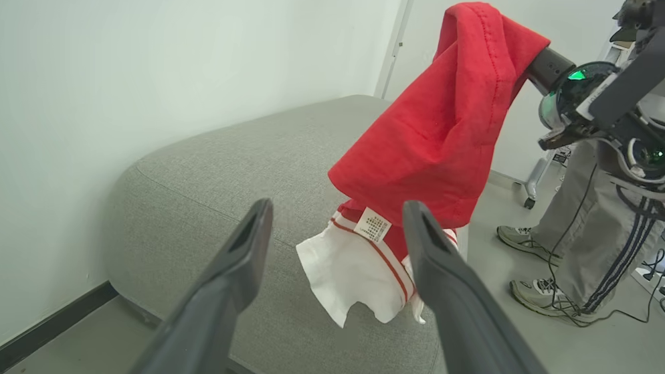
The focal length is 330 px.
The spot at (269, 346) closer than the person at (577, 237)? yes
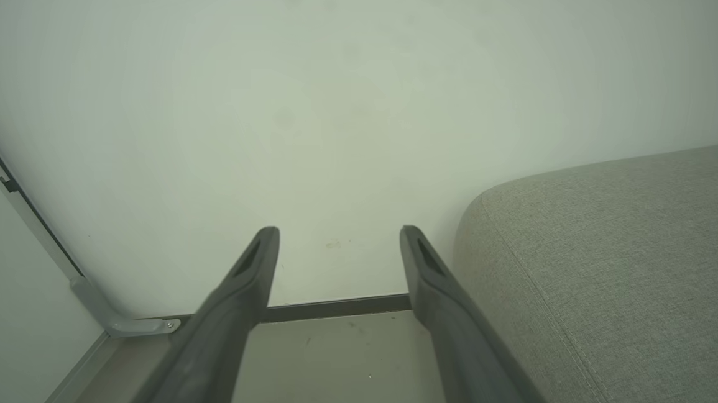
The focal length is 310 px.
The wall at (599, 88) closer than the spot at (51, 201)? yes
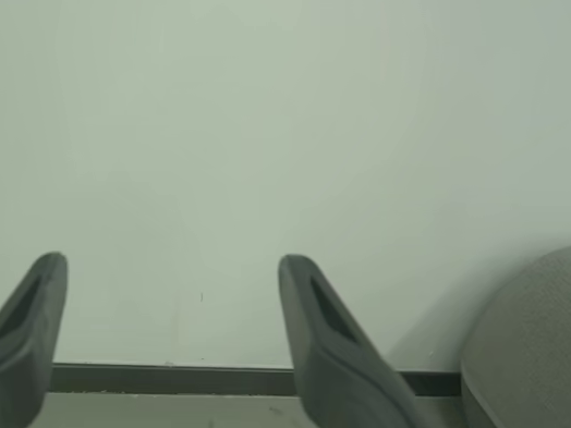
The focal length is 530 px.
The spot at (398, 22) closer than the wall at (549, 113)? yes
